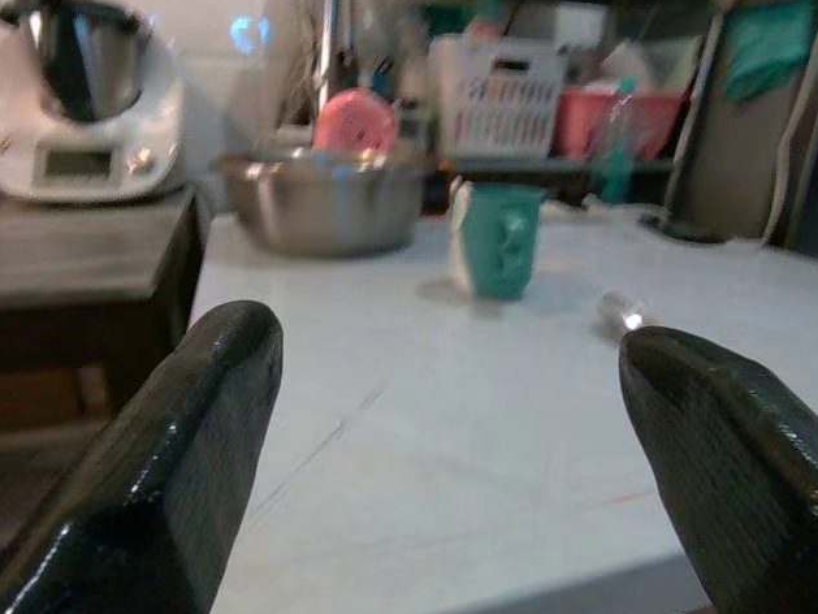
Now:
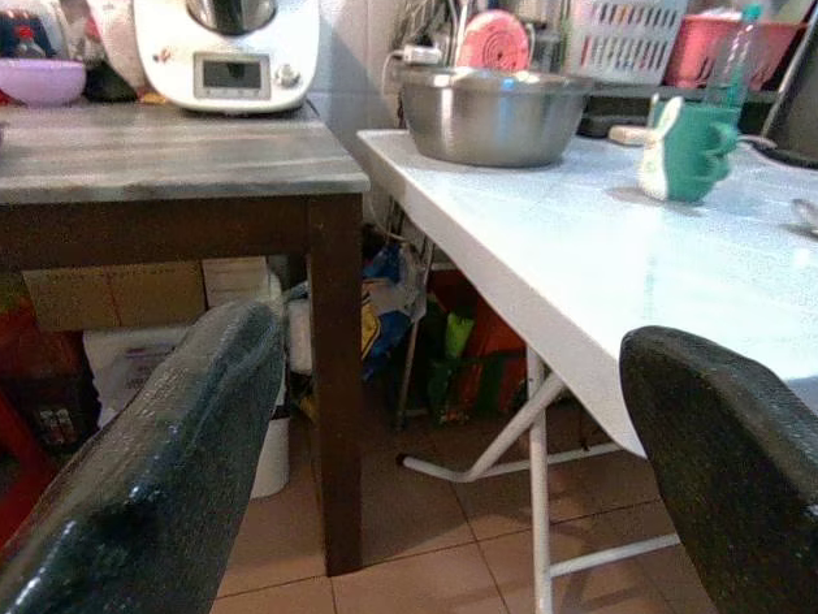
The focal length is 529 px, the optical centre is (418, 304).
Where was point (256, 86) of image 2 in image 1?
[107, 174]
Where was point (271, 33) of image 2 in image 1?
[126, 119]
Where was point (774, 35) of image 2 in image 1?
[654, 107]
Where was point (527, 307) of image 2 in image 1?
hidden
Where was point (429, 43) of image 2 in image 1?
[307, 122]
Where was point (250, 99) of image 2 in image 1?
[97, 188]
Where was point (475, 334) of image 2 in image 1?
hidden
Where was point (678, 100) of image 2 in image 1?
[465, 191]
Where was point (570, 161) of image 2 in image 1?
[419, 244]
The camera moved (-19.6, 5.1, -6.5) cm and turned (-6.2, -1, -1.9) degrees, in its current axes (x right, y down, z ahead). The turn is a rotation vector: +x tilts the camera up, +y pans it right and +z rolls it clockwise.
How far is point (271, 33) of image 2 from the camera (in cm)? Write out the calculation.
In image 1: (126, 119)
Lens distortion: small
Corrected for the turn = (126, 119) rotated by (6.2, 1, 1.9) degrees = (132, 44)
Disparity in x = 132 - 271 = -139 px
Pixels from centre = 132 - 418 = -286 px
Depth = (focal length * move right - pixels from centre * move ahead) / disparity = (529 * (-19.6) - (-286) * (-6.5)) / (-139) = (-10368.4 - 1859) / (-139) = -12227.4 / (-139) = 88.0 cm
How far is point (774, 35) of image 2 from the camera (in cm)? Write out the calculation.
In image 1: (654, 107)
Lens distortion: small
Corrected for the turn = (654, 107) rotated by (6.2, 1, 1.9) degrees = (685, 46)
Disparity in x = 685 - 774 = -89 px
Pixels from centre = 685 - 418 = 267 px
Depth = (focal length * move right - pixels from centre * move ahead) / disparity = (529 * (-19.6) - 267 * (-6.5)) / (-89) = (-10368.4 - (-1735.5)) / (-89) = -8632.9 / (-89) = 97.0 cm
